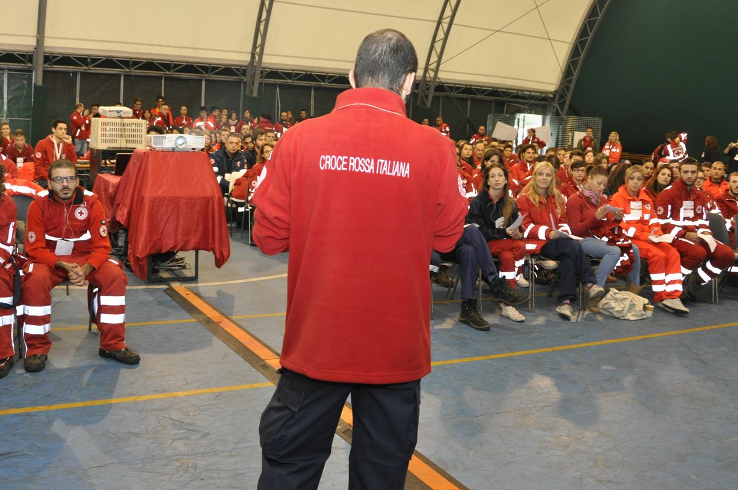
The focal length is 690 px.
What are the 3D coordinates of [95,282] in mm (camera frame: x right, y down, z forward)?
(-1978, 276, 4903)

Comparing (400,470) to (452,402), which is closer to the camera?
(400,470)

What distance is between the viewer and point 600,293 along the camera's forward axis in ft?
22.9

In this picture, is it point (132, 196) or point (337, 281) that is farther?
point (132, 196)

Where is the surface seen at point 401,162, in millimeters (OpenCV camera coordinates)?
(94, -239, 2002)

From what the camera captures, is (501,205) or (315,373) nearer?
(315,373)

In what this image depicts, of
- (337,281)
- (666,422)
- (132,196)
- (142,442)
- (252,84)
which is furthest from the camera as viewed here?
(252,84)

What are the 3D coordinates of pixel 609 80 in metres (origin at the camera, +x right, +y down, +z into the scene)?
(7.73, -5.31, 22.54)

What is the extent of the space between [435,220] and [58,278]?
11.7 ft

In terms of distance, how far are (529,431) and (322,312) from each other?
2.40 metres

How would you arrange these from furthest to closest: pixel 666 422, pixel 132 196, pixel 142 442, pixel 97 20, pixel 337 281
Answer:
1. pixel 97 20
2. pixel 132 196
3. pixel 666 422
4. pixel 142 442
5. pixel 337 281

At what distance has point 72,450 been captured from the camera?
3398 millimetres

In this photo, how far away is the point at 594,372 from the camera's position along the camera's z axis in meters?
5.11

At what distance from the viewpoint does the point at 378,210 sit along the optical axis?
1992mm

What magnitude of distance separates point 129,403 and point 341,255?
8.58 ft

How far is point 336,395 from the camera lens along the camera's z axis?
206cm

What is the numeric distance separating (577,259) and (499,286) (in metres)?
0.81

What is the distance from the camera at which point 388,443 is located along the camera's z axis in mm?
2060

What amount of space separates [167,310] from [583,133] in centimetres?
1930

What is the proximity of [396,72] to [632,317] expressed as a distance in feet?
17.6

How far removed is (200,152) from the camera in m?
6.91

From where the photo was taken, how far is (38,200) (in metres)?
4.86

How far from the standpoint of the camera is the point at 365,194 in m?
1.98
